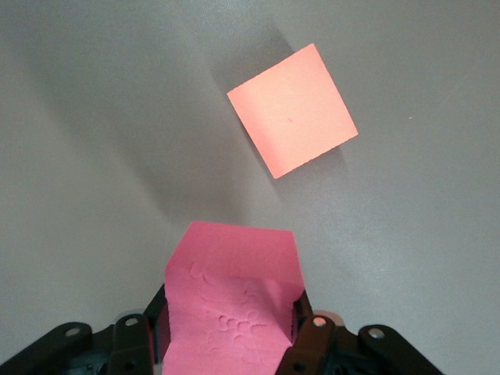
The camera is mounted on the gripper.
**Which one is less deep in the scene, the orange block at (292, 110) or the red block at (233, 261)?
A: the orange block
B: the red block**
B

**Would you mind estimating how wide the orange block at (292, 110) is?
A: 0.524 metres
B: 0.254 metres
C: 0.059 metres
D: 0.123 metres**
C

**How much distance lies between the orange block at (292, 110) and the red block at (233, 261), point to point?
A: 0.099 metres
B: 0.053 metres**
A

